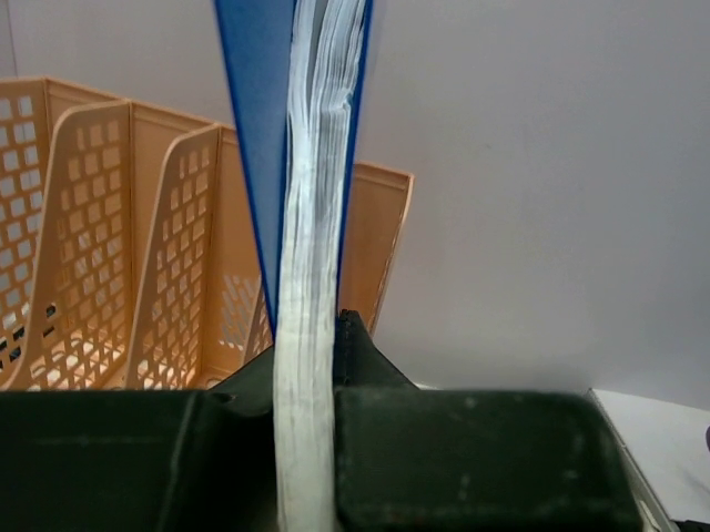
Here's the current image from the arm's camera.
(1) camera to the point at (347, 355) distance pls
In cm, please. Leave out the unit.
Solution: 9.8
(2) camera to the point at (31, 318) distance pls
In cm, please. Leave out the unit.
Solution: 31.0
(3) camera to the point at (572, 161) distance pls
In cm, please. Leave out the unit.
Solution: 45.1
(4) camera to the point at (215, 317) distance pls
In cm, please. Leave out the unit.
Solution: 42.1
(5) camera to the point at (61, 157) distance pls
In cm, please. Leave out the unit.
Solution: 29.7
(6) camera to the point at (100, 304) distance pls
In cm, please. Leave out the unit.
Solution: 38.5
